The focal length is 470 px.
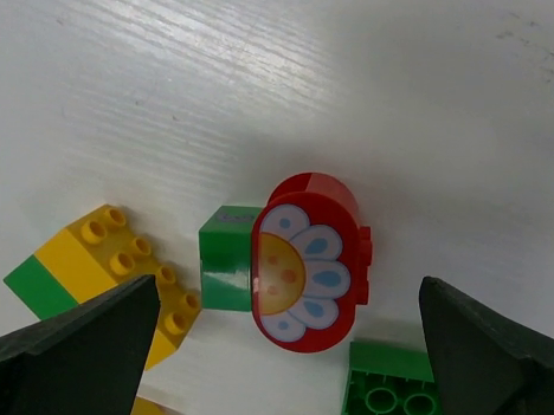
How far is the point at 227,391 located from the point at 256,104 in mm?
136

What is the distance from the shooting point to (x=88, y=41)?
183 millimetres

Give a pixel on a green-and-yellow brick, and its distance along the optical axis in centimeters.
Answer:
(92, 260), 17.6 centimeters

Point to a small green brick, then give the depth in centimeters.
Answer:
(229, 260), 16.7 centimeters

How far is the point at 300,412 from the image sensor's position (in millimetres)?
219

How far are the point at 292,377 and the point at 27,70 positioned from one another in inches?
6.76

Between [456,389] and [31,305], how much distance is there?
0.160 metres

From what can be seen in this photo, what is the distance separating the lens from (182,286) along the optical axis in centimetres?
20.8

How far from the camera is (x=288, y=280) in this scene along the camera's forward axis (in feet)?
0.544

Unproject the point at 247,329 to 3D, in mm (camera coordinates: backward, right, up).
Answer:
(-209, -13, -55)

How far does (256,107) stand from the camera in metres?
0.180

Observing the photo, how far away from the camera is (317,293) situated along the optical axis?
0.166 m

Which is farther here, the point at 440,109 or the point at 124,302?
the point at 440,109

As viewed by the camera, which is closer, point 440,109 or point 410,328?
point 440,109

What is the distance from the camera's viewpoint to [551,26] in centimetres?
15.7

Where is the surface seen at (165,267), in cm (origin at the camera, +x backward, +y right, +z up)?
(-20.1, -4.8, -2.6)

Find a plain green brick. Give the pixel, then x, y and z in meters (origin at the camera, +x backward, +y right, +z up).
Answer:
[397, 388], at (-0.187, 0.050, -0.075)

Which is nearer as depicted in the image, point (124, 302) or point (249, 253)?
point (124, 302)

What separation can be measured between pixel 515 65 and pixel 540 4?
21 millimetres

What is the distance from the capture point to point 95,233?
182 millimetres
